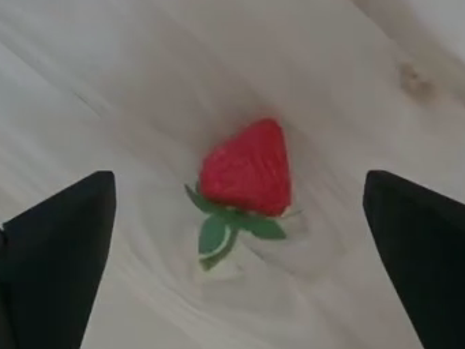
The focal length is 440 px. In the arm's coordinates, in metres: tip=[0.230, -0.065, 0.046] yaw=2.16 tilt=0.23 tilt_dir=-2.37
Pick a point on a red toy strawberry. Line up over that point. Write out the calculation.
Red toy strawberry: pixel (244, 187)
Going straight down, the gripper lands at: (240, 163)
Gap right in the image ≈ 0.001 m
Gap up in the image ≈ -0.008 m
Image right, in the arm's axes = (cos(yaw), sin(yaw)) = (cos(2.16), sin(2.16)) = (-0.556, 0.831)
Image up, in the arm's axes = (-sin(yaw), cos(yaw)) = (-0.831, -0.556)
Move = gap right * image right + gap up * image up = 0.001 * (-0.556, 0.831) + (-0.008) * (-0.831, -0.556) = (0.006, 0.005) m
New position = tip + move = (0.230, -0.065) + (0.006, 0.005) = (0.236, -0.060) m
Distance to move = sqrt(0.006^2 + 0.005^2) = 0.008 m
Lined up to begin with (within 0.02 m)? 0.008 < 0.02, so yes
